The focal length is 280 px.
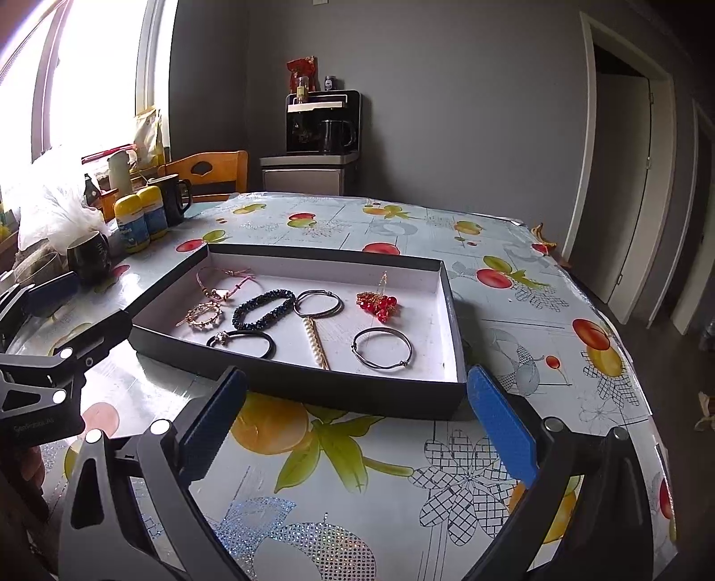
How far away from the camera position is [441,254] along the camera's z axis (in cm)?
39.4

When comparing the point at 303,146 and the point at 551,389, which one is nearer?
the point at 551,389

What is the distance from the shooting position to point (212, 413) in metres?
0.08

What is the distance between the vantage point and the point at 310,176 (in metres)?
1.10

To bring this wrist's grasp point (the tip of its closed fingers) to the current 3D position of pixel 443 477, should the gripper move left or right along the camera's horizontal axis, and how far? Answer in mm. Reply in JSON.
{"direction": "right", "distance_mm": 53}

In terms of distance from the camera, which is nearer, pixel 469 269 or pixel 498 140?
pixel 469 269

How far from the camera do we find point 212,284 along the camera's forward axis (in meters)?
0.31

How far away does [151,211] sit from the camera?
16.70 inches

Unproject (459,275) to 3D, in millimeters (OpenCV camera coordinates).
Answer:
(138, -24, 342)

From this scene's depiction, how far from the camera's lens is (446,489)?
0.12 metres

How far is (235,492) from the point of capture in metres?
0.12

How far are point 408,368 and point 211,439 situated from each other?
0.532ft

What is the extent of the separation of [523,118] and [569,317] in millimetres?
1332

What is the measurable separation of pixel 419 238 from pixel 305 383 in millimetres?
347

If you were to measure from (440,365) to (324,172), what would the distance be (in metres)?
1.06

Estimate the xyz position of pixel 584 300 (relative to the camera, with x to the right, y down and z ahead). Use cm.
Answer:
(33.3, 1.0, 29.4)

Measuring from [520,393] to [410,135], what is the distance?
1.37m

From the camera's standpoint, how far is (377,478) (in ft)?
0.44

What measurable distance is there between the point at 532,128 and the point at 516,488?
1.56m

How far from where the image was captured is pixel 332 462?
14.3 cm

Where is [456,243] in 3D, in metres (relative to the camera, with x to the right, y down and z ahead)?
(0.172, -0.084, 0.436)

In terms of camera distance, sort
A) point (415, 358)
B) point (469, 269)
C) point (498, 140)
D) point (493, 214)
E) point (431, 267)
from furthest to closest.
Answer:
point (493, 214), point (498, 140), point (469, 269), point (431, 267), point (415, 358)

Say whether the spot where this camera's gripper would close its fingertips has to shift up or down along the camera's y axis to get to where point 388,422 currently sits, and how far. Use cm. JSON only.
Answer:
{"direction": "down", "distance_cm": 4.9}

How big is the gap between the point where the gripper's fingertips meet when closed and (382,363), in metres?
0.09

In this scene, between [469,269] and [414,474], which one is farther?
[469,269]

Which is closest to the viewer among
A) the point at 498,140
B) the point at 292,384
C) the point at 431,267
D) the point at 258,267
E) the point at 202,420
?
the point at 202,420

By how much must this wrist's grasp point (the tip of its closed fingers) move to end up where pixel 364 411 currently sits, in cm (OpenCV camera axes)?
(0.6, 4.3, 4.3)
